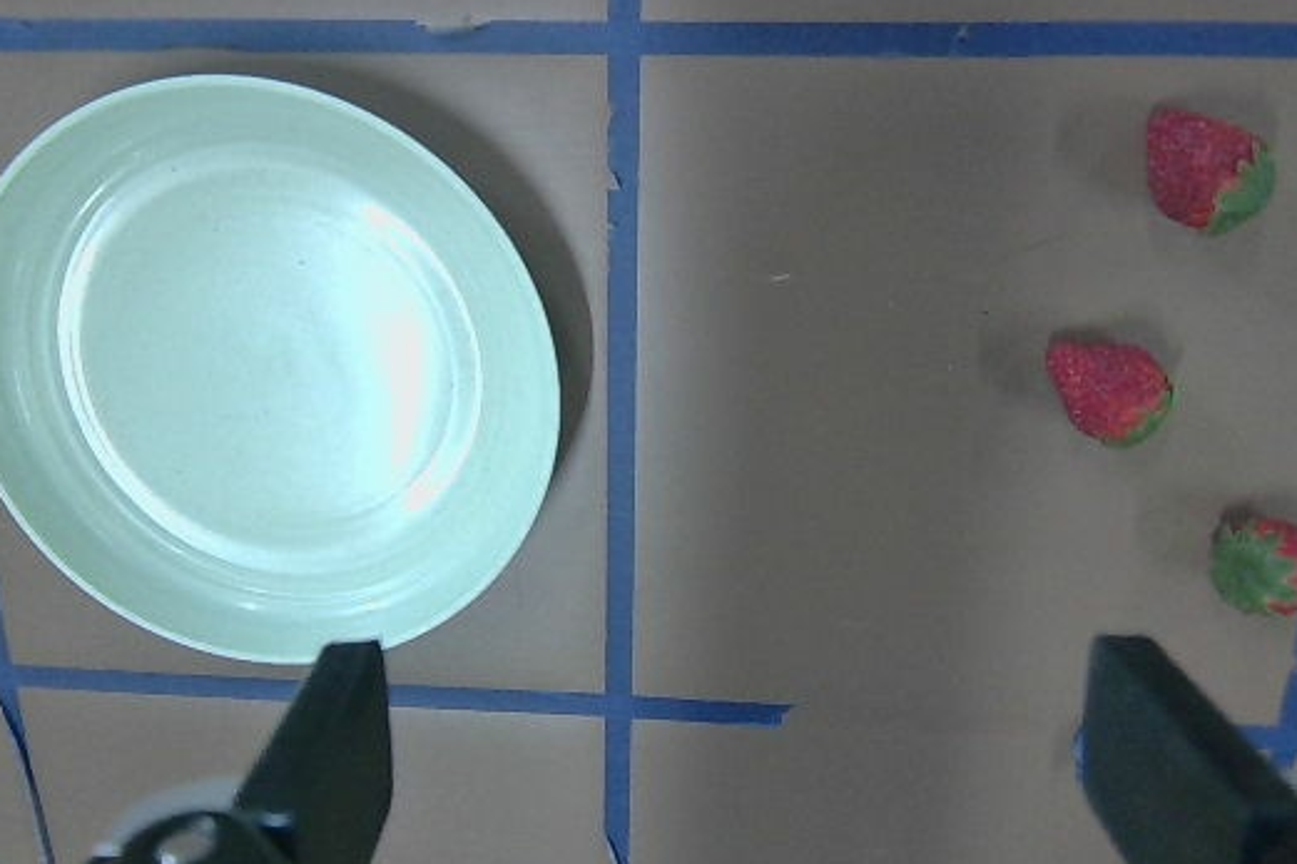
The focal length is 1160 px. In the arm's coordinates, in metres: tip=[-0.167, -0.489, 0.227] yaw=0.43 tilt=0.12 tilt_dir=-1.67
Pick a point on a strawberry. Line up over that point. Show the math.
Strawberry: pixel (1213, 173)
Going straight down, the gripper lands at: (742, 293)
Gap right in the image ≈ 0.128 m
Gap up in the image ≈ 0.040 m
Image right, in the arm's axes = (cos(yaw), sin(yaw)) = (cos(0.43), sin(0.43)) = (0.909, 0.417)
Image up, in the arm's axes = (-sin(yaw), cos(yaw)) = (-0.417, 0.909)
Move = gap right · image right + gap up · image up = 0.128 · (0.909, 0.417) + 0.040 · (-0.417, 0.909) = (0.100, 0.090) m
New position = tip + move = (-0.167, -0.489) + (0.100, 0.090) = (-0.067, -0.399) m
Distance to move = √(0.100² + 0.090²) = 0.135 m
Already lined up (within 0.02 m)? 0.135 ≥ 0.02, so no
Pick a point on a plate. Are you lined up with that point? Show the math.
Plate: pixel (257, 364)
Going straight down, the gripper lands at: (742, 293)
Gap right in the image ≈ -0.161 m
Gap up in the image ≈ -0.023 m
Image right, in the arm's axes = (cos(yaw), sin(yaw)) = (cos(0.43), sin(0.43)) = (0.909, 0.417)
Image up, in the arm's axes = (-sin(yaw), cos(yaw)) = (-0.417, 0.909)
Move = gap right · image right + gap up · image up = -0.161 · (0.909, 0.417) + (-0.023) · (-0.417, 0.909) = (-0.137, -0.088) m
New position = tip + move = (-0.167, -0.489) + (-0.137, -0.088) = (-0.304, -0.577) m
Distance to move = √((-0.137)² + (-0.088)²) = 0.163 m
Lined up (within 0.02 m)? 0.163 ≥ 0.02, so no
